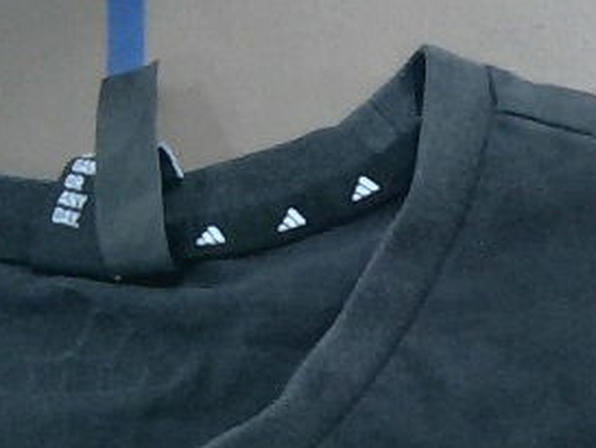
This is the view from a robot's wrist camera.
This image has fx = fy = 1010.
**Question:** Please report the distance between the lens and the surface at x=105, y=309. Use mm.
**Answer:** Roughly 247 mm.

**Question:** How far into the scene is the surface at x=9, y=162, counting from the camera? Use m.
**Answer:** The camera is 0.268 m from the surface at x=9, y=162.

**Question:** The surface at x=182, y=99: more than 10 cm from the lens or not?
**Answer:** Yes

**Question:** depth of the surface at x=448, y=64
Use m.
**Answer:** 0.240 m from the camera.

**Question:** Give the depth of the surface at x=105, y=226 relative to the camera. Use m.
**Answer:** Roughly 0.245 m from the viewpoint.

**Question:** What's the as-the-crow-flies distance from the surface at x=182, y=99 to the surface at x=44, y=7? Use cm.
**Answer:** Around 4.8 cm, point to point.

